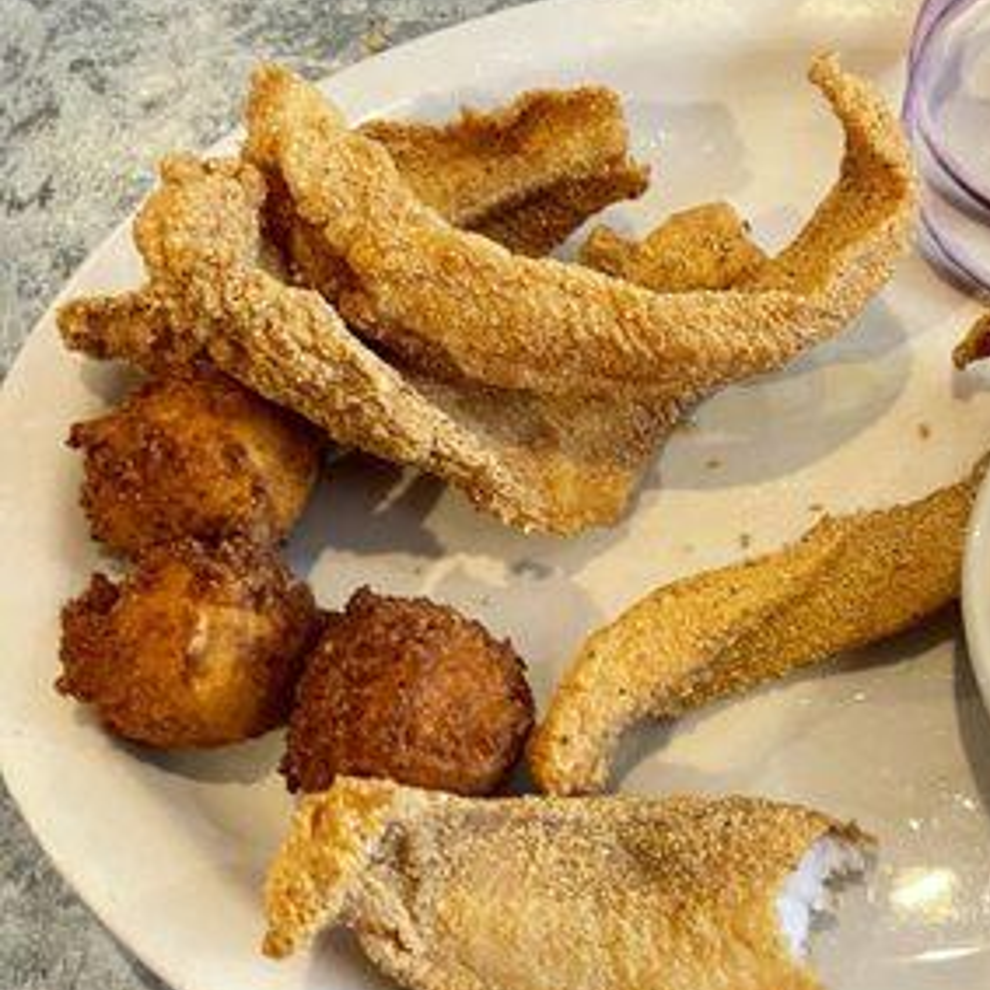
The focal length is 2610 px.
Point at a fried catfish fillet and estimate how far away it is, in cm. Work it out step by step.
Location: (575, 302)
Edges: (295, 211), (883, 281)
Apparent size = √((883 − 295)² + (281 − 211)²) = 592 px
True size ≈ 9.7 cm
Depth = focal length × true size ÷ apparent size = 2610 × 9.7 ÷ 592 = 42.8 cm
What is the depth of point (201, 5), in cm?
54.7
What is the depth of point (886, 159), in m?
0.44
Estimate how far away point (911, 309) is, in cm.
47.4
